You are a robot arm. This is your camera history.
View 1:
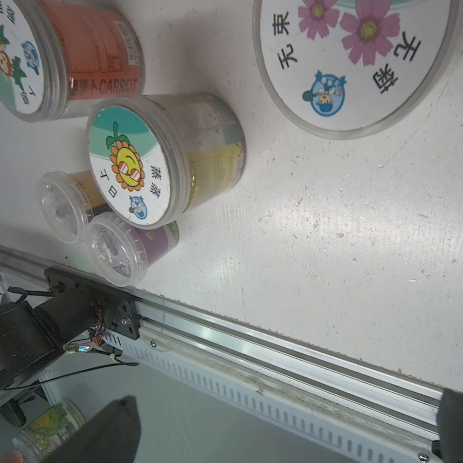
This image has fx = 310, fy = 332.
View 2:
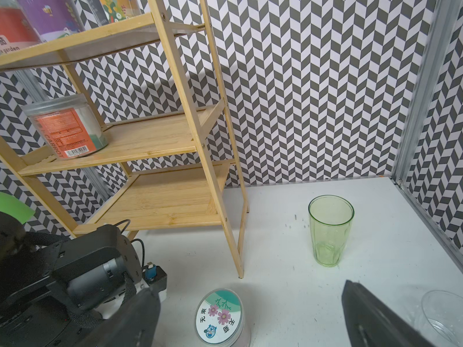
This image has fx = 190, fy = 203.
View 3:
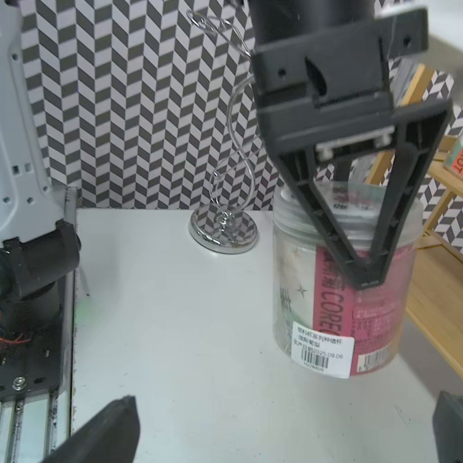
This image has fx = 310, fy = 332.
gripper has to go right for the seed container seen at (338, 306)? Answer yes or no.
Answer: yes
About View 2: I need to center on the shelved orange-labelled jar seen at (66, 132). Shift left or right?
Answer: left
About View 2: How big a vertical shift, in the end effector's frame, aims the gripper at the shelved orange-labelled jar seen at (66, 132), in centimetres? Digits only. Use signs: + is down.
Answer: -1.6
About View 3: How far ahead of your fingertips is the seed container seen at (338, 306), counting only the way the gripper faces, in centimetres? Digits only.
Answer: 6.5
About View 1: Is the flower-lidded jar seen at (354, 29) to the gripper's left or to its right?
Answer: right
